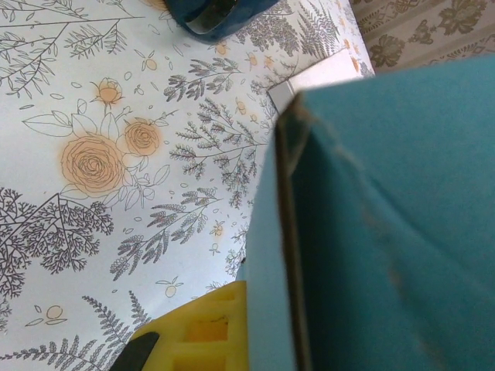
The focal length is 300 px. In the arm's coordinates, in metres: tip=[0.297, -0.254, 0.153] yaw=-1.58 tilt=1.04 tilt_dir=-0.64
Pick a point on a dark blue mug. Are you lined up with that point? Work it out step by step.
Dark blue mug: at (212, 19)
Going straight down, the gripper lands at: (101, 292)
Gap right in the picture ≈ 0.028 m
Gap up in the picture ≈ 0.188 m
Picture right, in the arm's axes = (cos(yaw), sin(yaw)) = (cos(-1.58), sin(-1.58)) = (-0.009, -1.000)
Picture up, in the arm's axes = (-sin(yaw), cos(yaw)) = (1.000, -0.009)
Move = gap right * picture right + gap up * picture up = 0.028 * (-0.009, -1.000) + 0.188 * (1.000, -0.009) = (0.188, -0.030) m
Target = tip + move = (0.297, -0.254) + (0.188, -0.030) = (0.485, -0.284) m
Length of the move = sqrt(0.188^2 + (-0.030)^2) = 0.190 m
Lined up (within 0.02 m)? 0.190 >= 0.02, so no
